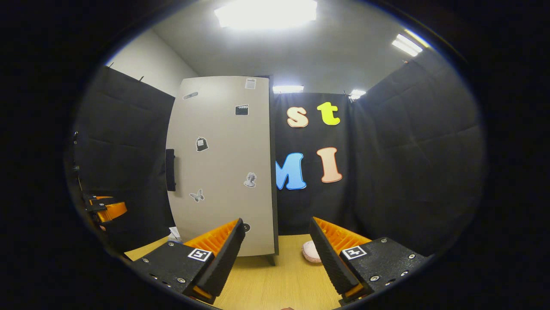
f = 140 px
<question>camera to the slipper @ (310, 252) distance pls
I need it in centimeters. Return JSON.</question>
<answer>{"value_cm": 48.4}</answer>
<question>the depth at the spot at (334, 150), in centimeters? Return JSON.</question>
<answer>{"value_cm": 101.0}</answer>
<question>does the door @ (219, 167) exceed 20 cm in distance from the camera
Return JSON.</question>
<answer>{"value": true}</answer>
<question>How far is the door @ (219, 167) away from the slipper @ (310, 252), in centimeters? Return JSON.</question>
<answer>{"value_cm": 57.8}</answer>
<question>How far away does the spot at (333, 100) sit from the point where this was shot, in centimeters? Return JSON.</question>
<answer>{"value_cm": 115.6}</answer>
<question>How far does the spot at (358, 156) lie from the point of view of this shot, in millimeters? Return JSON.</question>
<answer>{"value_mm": 941}</answer>
